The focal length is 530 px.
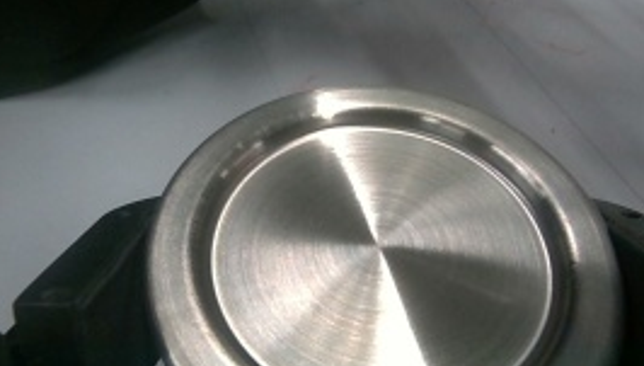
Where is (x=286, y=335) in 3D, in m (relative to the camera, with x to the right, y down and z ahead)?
(-0.005, 0.020, 0.069)

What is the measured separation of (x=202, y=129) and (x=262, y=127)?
4.36 inches

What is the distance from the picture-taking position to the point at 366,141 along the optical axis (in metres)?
0.085

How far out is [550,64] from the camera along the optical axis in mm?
203

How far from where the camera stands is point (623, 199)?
16.4 centimetres

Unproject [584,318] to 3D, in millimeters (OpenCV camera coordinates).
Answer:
(35, 18, 70)

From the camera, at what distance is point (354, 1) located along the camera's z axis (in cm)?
23.4

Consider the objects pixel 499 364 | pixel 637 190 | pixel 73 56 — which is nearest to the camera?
pixel 499 364

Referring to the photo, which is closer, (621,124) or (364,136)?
(364,136)

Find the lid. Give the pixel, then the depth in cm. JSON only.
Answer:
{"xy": [383, 272], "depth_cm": 7.3}

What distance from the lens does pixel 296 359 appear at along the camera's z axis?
2.62 inches

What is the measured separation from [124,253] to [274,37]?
0.164 meters

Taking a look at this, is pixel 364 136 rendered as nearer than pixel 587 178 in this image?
Yes

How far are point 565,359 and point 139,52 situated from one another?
201 millimetres

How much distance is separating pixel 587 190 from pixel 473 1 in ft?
0.344

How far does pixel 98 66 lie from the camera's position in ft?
0.702

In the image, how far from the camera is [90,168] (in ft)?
0.596

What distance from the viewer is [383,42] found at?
216mm
